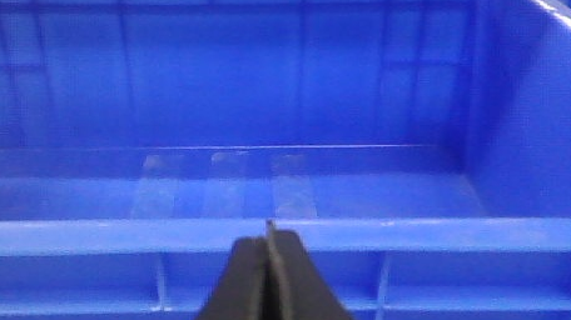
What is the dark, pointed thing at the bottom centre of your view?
Your gripper
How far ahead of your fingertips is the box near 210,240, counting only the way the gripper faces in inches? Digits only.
2.3
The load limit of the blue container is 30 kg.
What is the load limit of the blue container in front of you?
The blue container's load limit is 30 kg.
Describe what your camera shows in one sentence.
A dark gripper points toward a blue plastic bin that looks empty, with its near rim running across the view and its walls rising behind.
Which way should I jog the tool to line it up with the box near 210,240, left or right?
left
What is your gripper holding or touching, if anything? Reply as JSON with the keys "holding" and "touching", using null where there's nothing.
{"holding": null, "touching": null}
